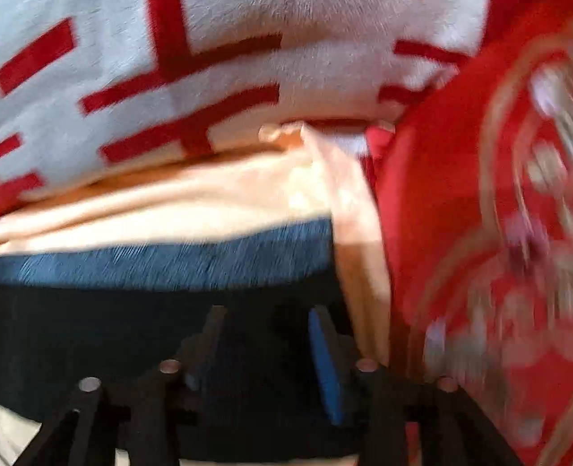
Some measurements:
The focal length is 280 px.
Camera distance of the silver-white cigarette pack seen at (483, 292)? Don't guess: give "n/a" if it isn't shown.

n/a

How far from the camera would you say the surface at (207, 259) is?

193 mm.

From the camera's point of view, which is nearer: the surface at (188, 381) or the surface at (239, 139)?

The surface at (188, 381).

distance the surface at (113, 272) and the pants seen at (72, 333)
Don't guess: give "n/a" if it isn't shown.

72 mm.

